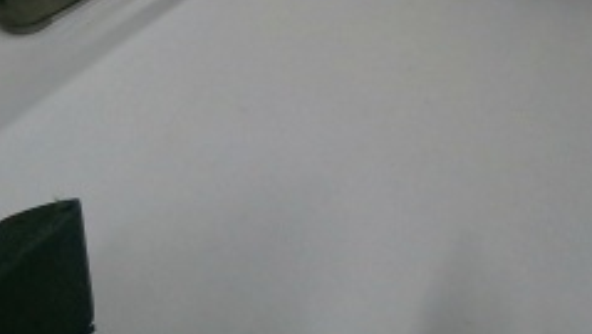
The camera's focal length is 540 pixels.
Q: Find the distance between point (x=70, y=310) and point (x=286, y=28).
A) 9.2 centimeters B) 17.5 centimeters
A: B
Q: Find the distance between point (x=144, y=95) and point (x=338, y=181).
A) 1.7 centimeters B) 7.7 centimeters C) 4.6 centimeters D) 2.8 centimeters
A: B
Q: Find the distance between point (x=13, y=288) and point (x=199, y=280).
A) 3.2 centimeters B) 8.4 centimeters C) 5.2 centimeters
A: B
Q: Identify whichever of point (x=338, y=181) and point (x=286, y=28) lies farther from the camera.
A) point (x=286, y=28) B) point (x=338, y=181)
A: A
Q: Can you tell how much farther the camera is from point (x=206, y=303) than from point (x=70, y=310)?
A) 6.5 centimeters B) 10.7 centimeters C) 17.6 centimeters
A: A
